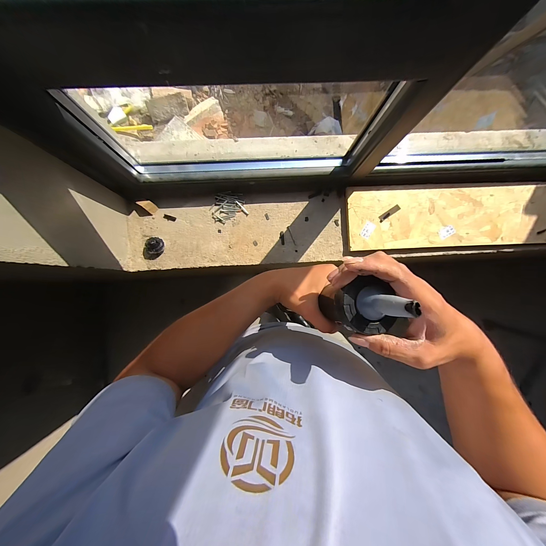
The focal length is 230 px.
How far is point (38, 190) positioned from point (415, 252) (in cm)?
90.4

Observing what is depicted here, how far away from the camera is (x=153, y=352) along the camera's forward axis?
320 millimetres

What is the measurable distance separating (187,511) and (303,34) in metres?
0.51

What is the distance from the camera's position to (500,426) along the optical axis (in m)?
0.25

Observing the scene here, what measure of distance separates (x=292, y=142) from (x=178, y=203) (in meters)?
0.39

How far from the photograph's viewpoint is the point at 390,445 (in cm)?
19.8

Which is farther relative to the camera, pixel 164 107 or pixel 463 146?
pixel 164 107

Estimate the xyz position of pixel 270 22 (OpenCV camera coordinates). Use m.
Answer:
(-0.004, -0.321, 0.297)

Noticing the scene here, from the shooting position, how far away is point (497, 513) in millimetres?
168

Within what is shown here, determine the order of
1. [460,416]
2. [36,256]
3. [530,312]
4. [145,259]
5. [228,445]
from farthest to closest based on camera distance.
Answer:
[530,312] > [145,259] > [36,256] > [460,416] > [228,445]

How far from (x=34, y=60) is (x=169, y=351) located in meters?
0.50

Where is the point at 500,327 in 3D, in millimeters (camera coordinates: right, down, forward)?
(1468, 349, 1498)

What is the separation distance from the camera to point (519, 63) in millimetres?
1570

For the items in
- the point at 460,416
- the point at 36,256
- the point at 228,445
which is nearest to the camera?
the point at 228,445

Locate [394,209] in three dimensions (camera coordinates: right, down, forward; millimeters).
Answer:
(359, -186, 683)

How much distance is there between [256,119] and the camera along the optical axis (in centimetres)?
161.8

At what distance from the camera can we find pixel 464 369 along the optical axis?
248mm

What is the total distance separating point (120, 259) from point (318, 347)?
0.57 m

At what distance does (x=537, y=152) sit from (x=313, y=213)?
2.133 feet

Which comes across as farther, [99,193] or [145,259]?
[145,259]

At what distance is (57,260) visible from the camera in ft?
1.39

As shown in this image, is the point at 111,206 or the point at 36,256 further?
the point at 111,206

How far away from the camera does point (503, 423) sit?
0.25 meters
